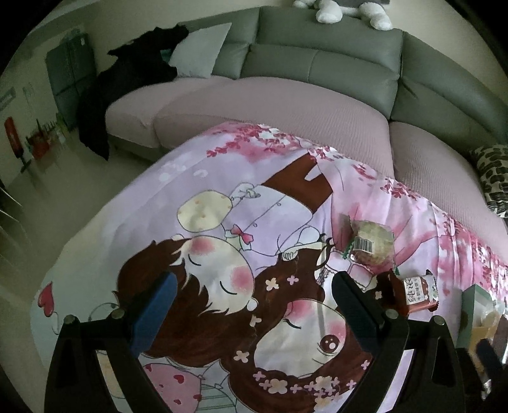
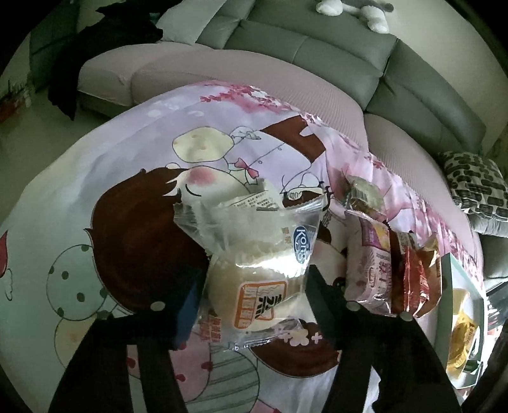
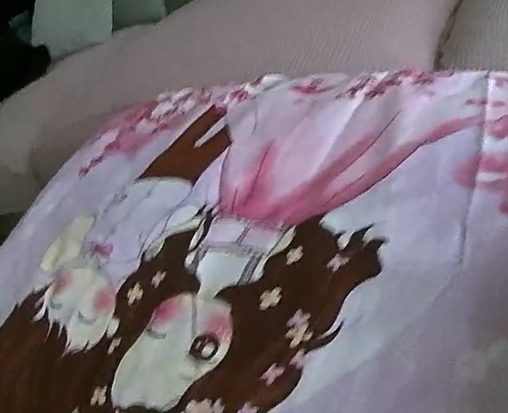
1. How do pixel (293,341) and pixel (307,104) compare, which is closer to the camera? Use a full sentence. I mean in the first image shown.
Of pixel (293,341) and pixel (307,104), the camera is closer to pixel (293,341).
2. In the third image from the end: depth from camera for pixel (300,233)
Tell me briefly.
The camera is separated from pixel (300,233) by 0.211 m.
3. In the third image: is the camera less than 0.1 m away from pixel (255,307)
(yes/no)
no
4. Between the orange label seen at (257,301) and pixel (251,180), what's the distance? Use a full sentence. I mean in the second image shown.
Taking depth into account, the orange label seen at (257,301) and pixel (251,180) are 0.124 m apart.
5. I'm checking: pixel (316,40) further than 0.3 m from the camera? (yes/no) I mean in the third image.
yes
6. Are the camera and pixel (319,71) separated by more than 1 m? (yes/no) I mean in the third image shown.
no
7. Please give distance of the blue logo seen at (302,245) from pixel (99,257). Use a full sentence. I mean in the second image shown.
The distance from the blue logo seen at (302,245) to pixel (99,257) is 0.137 m.
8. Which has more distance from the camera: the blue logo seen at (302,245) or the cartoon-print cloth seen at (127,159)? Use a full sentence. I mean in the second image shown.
Between the cartoon-print cloth seen at (127,159) and the blue logo seen at (302,245), the one lying at greater depth is the cartoon-print cloth.
